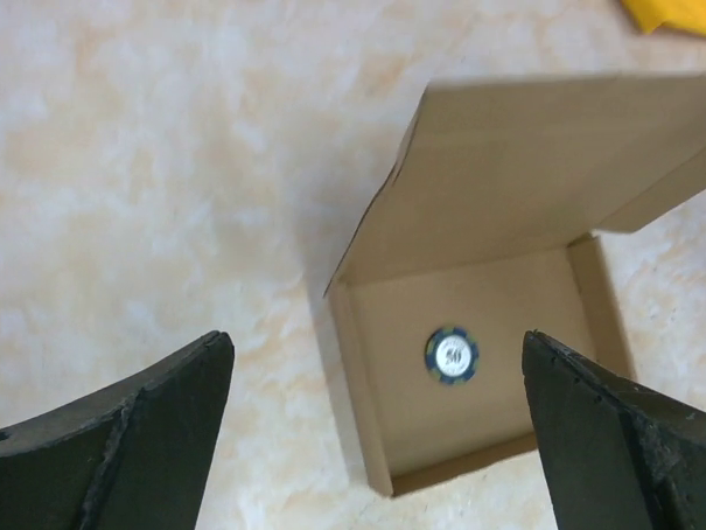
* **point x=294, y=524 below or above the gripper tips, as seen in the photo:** below
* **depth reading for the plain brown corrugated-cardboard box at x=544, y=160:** 229 millimeters
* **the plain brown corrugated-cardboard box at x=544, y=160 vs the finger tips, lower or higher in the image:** higher
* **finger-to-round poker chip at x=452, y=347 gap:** 211 millimeters
